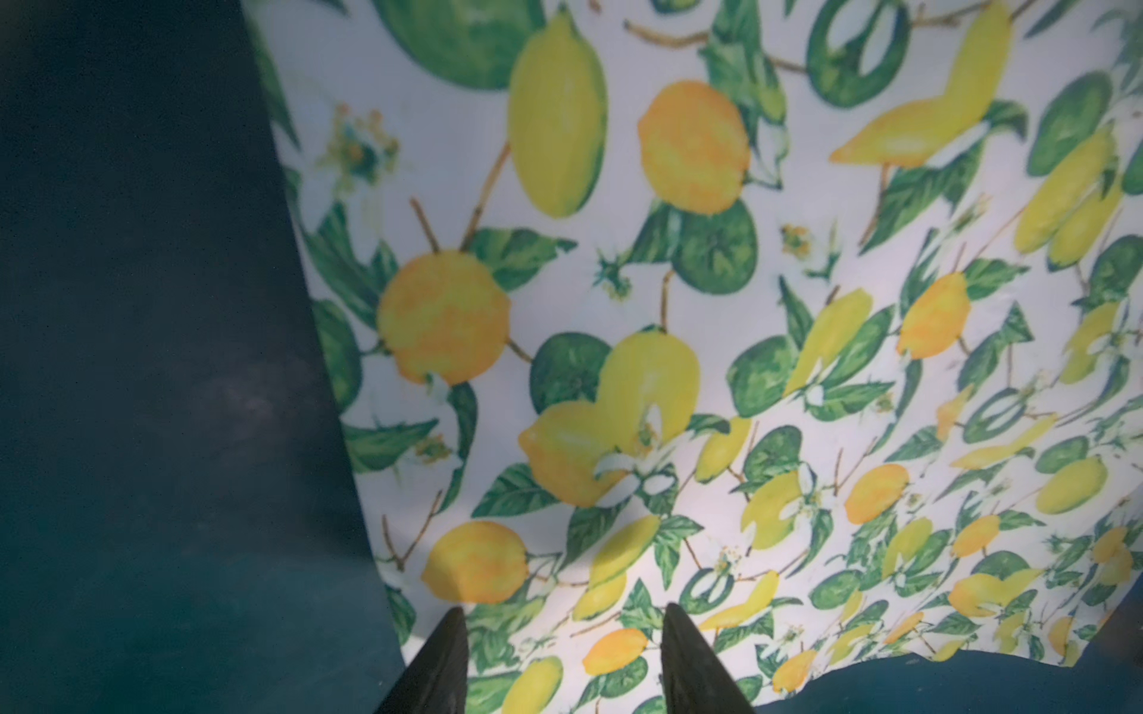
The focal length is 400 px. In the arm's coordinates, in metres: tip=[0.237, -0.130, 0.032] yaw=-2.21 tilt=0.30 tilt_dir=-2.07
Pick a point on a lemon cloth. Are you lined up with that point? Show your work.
Lemon cloth: at (724, 261)
Spot straight below the gripper: (554, 553)
Error right in the image: about 0.035 m
Error up in the image: about 0.070 m
Image right, in the arm's axes = (cos(yaw), sin(yaw)) = (cos(-2.21), sin(-2.21)) = (-0.597, -0.803)
Image up, in the arm's axes = (-sin(yaw), cos(yaw)) = (0.803, -0.597)
Move = error right * image right + error up * image up = 0.035 * (-0.597, -0.803) + 0.070 * (0.803, -0.597) = (0.035, -0.070) m
New position = tip + move = (0.237, -0.130) + (0.035, -0.070) = (0.272, -0.200) m
Length of the move = sqrt(0.035^2 + (-0.070)^2) = 0.078 m
Lined up (within 0.02 m)? 0.078 >= 0.02, so no
